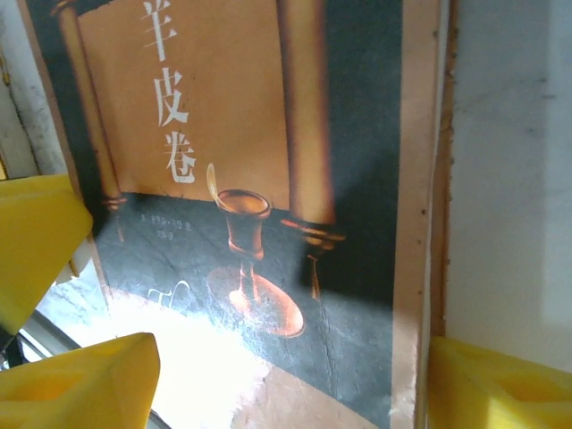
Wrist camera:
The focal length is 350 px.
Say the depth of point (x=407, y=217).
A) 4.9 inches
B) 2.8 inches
B) 2.8 inches
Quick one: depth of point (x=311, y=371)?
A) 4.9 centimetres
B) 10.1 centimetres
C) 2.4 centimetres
B) 10.1 centimetres
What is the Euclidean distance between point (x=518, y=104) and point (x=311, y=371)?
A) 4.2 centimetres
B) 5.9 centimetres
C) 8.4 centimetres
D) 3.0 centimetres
C) 8.4 centimetres
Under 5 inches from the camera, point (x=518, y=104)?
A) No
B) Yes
B) Yes
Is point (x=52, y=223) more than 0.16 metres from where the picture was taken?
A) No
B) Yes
A) No
